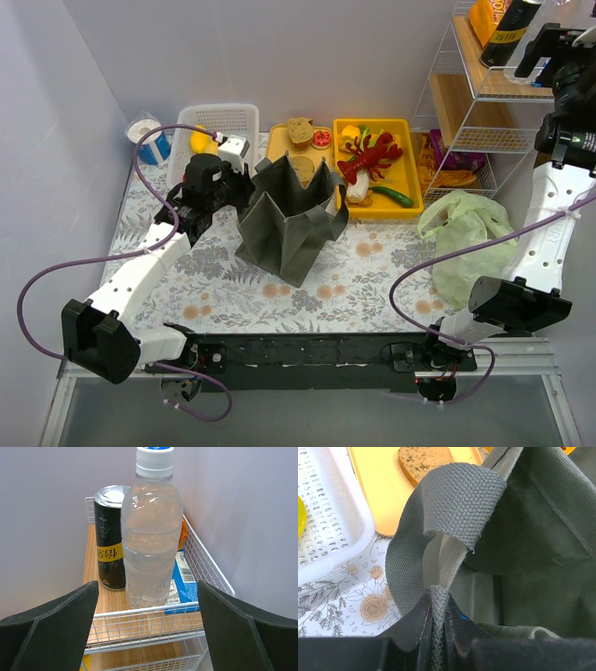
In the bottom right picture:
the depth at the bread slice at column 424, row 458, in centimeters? About 41.1 cm
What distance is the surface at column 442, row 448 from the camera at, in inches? About 16.6 in
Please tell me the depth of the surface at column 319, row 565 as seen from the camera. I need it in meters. About 0.263 m
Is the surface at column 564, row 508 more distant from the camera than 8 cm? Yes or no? Yes
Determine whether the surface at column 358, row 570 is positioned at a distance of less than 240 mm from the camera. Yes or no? No
